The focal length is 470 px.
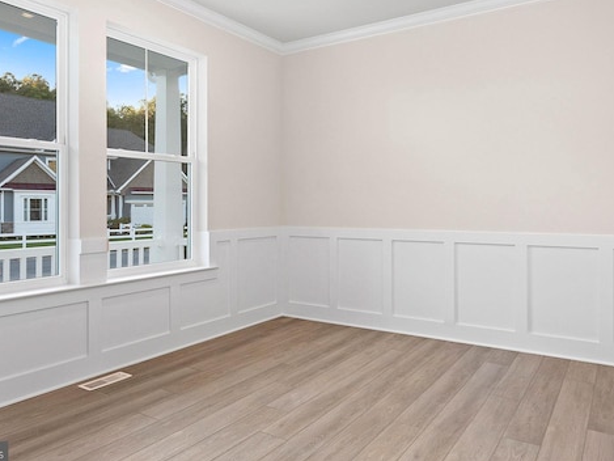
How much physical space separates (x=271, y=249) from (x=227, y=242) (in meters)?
0.64

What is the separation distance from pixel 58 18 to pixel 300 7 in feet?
5.91

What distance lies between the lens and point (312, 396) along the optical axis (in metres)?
2.92

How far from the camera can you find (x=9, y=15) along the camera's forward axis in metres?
3.04

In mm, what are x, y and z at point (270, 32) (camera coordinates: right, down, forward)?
(-341, -1901, 4591)

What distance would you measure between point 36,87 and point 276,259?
2.60m

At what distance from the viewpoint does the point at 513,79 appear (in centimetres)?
366

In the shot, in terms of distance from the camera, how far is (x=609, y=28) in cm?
326

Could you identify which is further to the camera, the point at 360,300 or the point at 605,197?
the point at 360,300

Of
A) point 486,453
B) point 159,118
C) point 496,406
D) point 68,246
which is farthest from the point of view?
point 159,118

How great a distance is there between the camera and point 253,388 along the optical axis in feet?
10.1

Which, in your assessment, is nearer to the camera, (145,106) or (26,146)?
(26,146)

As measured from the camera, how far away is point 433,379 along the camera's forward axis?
3.15m

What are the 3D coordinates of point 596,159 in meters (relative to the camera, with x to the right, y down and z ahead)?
(2.15, -0.53, 3.33)

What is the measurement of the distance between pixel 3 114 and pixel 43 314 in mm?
1231

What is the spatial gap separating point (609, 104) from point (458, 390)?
2.33 meters

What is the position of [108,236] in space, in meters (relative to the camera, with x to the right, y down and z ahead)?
(-1.41, 0.04, 3.54)

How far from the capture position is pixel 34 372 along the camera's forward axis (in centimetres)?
306

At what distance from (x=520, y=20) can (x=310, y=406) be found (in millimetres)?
3282

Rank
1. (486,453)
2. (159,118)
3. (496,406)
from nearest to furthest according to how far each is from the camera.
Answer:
(486,453) → (496,406) → (159,118)

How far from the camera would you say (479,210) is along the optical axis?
3.86 meters

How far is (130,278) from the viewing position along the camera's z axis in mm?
3648
